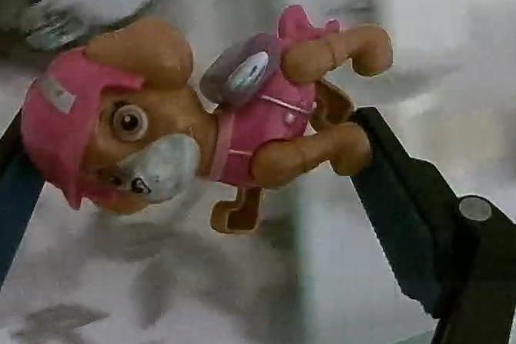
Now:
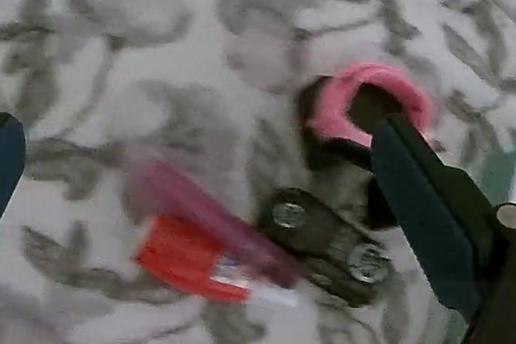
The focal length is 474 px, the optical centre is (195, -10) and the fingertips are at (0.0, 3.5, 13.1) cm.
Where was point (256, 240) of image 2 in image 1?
out of view
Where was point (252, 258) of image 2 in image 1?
out of view
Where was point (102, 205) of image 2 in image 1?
out of view
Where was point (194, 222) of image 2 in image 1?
out of view
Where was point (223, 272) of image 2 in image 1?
out of view
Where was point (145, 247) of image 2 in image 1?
out of view
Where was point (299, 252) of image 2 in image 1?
out of view
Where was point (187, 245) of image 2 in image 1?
out of view
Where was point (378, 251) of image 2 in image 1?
[55, 3]
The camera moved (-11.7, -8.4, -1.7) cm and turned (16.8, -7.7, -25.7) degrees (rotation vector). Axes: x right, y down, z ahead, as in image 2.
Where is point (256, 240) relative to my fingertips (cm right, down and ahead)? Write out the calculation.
In image 1: out of view, so can't triangulate
Depth ≈ 18.0 cm
Right of the camera ≈ 2.6 cm
Down from the camera ≈ 10.6 cm
From the fingertips = (right, down, depth) − fingertips = (2.6, 10.6, 18.0) − (0.0, 3.5, 13.1) = (2.6, 7.1, 4.9) cm
If I closed now, would that point be between the fingertips? no
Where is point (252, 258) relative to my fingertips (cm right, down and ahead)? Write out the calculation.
In image 1: out of view, so can't triangulate
Depth ≈ 17.7 cm
Right of the camera ≈ 2.4 cm
Down from the camera ≈ 11.4 cm
From the fingertips = (right, down, depth) − fingertips = (2.4, 11.4, 17.7) − (0.0, 3.5, 13.1) = (2.4, 7.9, 4.6) cm
If I closed now, would that point be between the fingertips? no
